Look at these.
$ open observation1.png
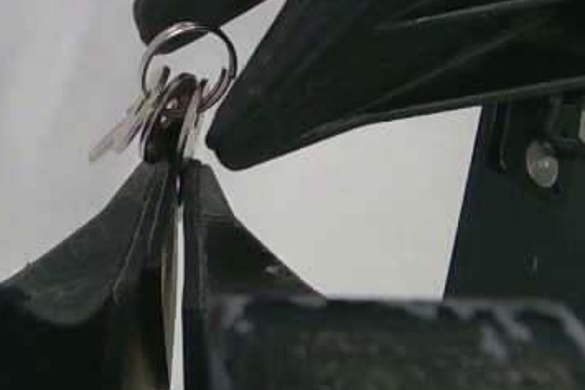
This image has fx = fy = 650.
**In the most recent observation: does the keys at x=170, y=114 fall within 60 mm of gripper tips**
Yes

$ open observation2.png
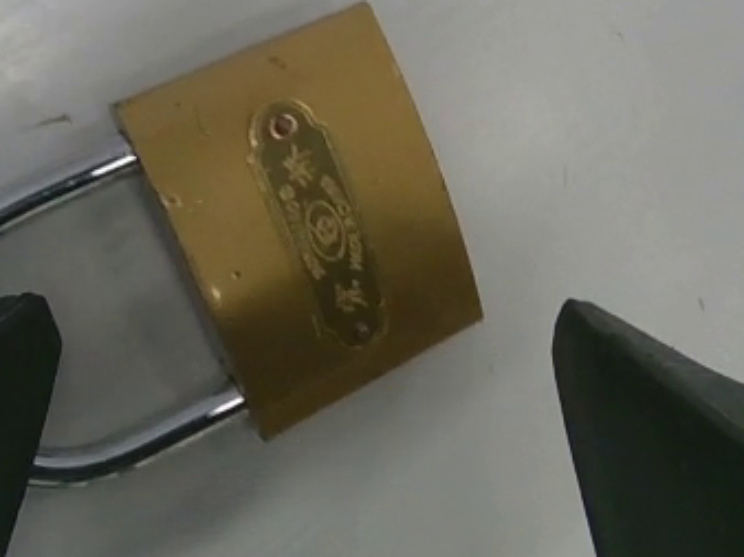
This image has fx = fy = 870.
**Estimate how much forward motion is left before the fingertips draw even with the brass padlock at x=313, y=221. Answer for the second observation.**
14 mm along the approach axis.

